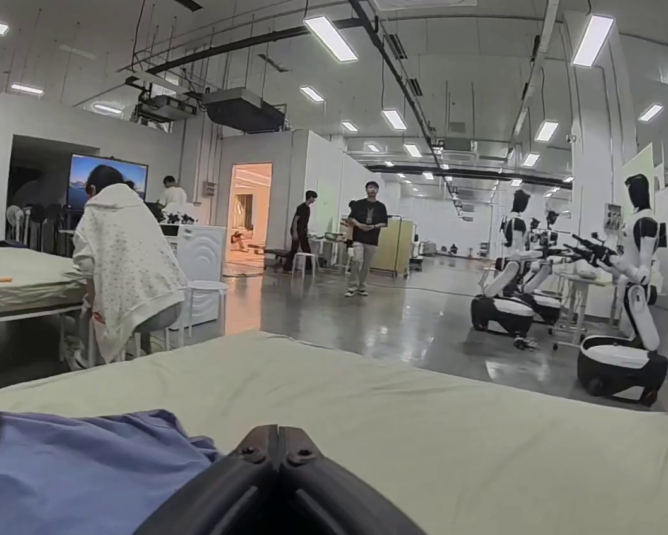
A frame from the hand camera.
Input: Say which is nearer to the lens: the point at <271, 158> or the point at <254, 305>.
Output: the point at <254, 305>
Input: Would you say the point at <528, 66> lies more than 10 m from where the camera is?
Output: no
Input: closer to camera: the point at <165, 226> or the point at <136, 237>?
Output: the point at <136, 237>
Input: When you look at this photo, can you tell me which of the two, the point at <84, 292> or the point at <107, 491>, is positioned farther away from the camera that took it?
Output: the point at <84, 292>
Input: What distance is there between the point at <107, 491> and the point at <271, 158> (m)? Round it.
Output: 7.9 m
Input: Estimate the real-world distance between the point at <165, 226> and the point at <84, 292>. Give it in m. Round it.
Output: 1.2 m
